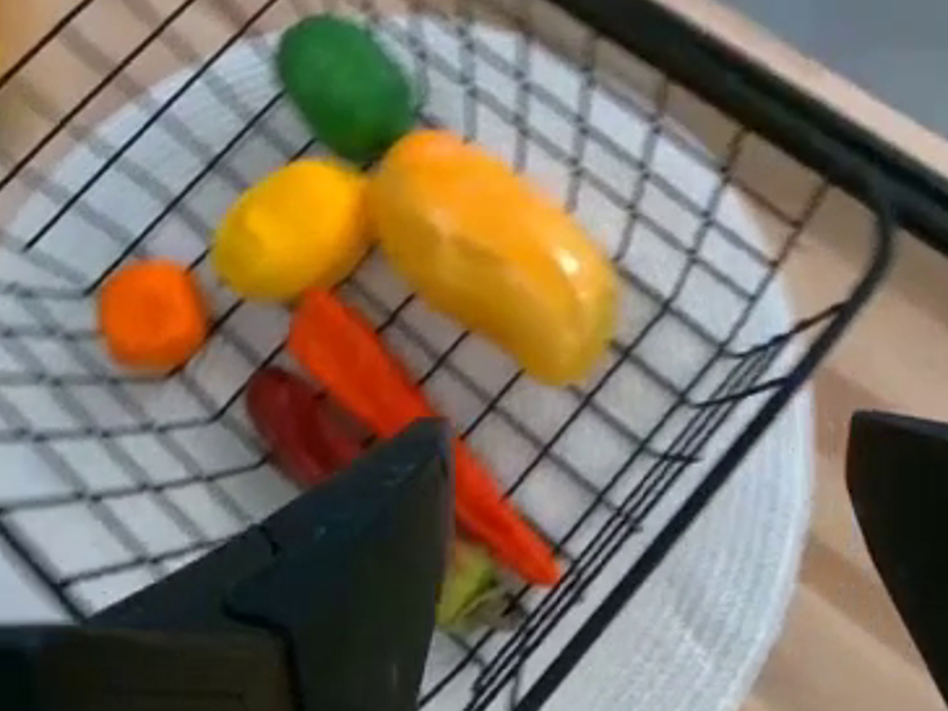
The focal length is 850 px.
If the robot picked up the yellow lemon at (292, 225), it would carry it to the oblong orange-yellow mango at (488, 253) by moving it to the right in the frame.
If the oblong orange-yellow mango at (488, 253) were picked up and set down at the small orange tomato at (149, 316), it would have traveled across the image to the left.
